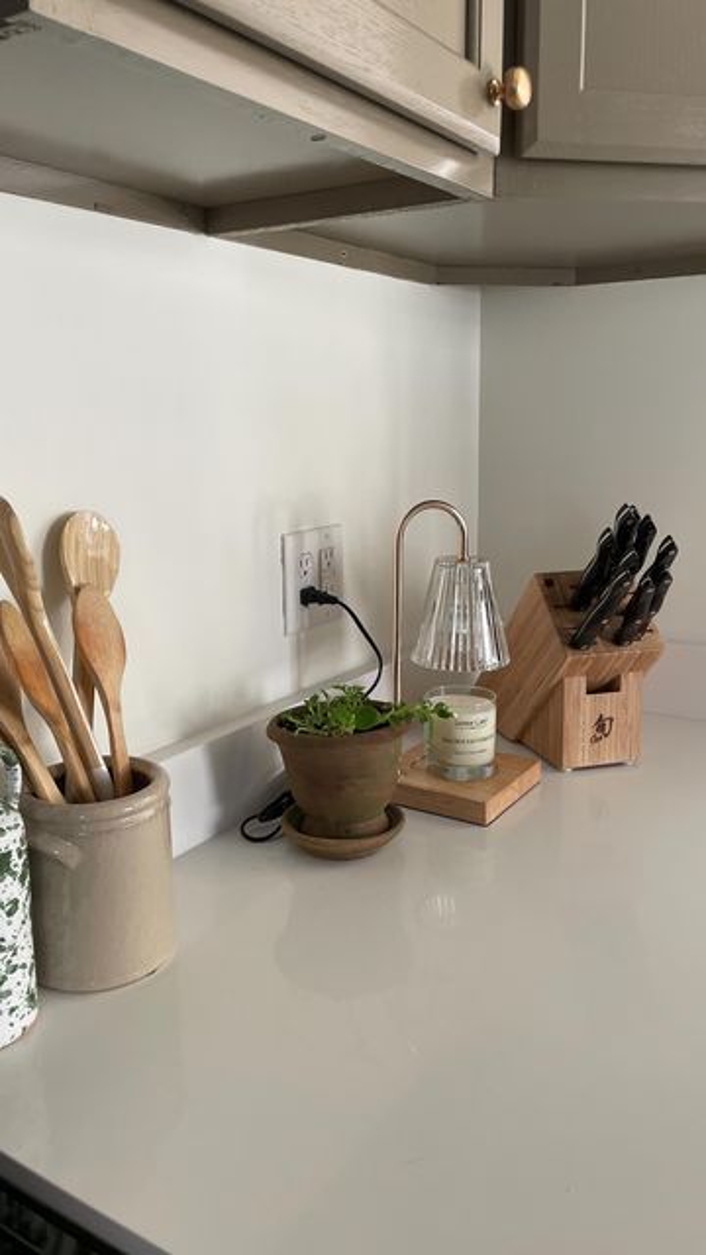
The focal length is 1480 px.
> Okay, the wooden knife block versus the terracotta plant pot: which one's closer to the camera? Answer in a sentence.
The terracotta plant pot is nearer the lens.
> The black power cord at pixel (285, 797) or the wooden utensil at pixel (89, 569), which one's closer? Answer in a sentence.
The wooden utensil sits closer.
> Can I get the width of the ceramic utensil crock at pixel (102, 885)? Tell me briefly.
Looks like 0.11 meters.
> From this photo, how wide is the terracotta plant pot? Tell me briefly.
Close to 0.13 meters.
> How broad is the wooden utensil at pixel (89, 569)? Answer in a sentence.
It's about 0.05 meters across.
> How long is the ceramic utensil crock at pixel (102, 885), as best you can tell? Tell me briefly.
Around 0.19 meters, longest side.
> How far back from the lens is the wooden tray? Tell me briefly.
Approximately 1.51 meters.
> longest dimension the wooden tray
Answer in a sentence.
It comes to about 0.15 meters.
